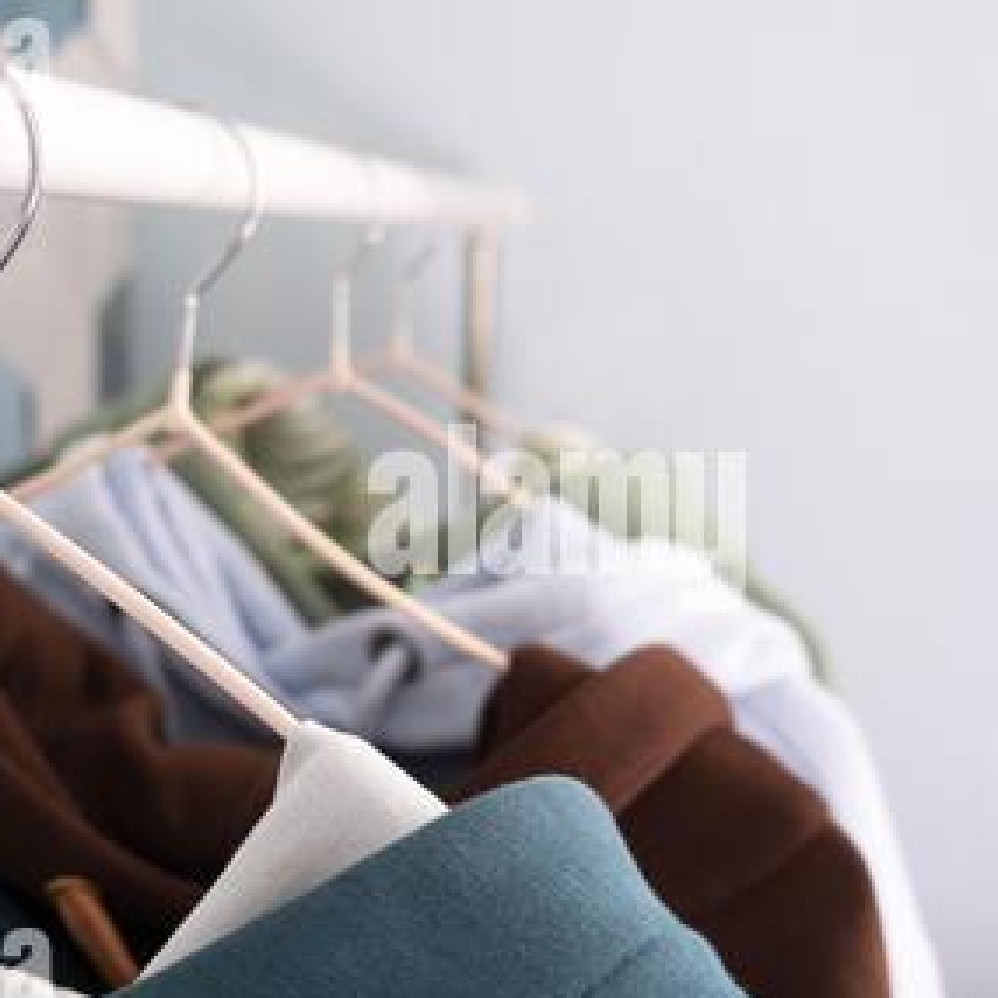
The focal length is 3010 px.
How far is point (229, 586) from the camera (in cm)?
121.3
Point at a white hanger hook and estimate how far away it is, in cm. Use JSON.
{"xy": [12, 236], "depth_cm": 83.3}
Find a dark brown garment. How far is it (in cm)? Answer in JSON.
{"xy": [709, 831], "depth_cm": 98.7}
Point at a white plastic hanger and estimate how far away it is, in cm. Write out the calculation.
Pixel: (229, 460)
Endpoints: (166, 404), (502, 670)
Apparent size = sqrt((502 - 166)^2 + (670 - 404)^2) = 429 px
Actual size ≈ 14.5 cm
Depth = focal length * actual size / apparent size = 3010 * 14.5 / 429 = 101.7 cm
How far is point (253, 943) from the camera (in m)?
0.735
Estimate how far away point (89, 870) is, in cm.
95.5
